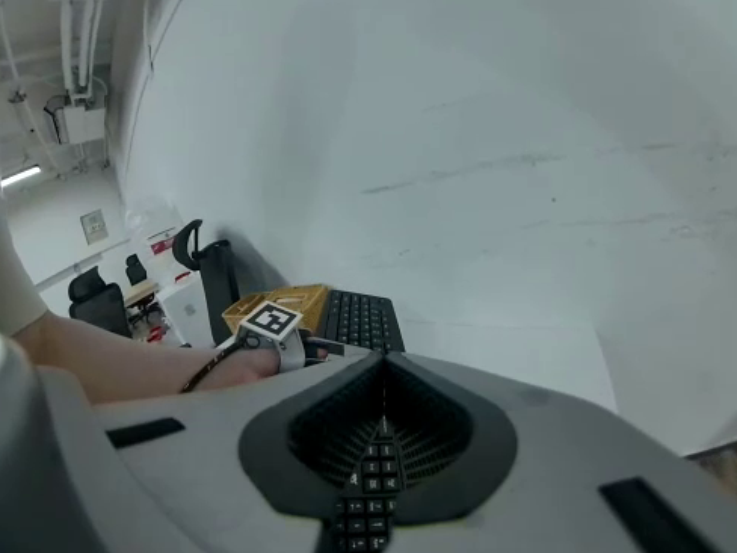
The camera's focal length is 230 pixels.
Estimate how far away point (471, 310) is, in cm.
43.5
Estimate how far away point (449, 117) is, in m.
0.322
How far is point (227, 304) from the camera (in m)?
0.652
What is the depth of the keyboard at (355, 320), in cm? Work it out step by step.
Real span ~ 13.8 cm
Edges: (326, 315), (398, 328)
Apparent span = sqrt((398 - 326)**2 + (328 - 315)**2) = 73 px
Depth = focal length * real span / apparent span = 230 * 13.8 / 73 = 43.5 cm
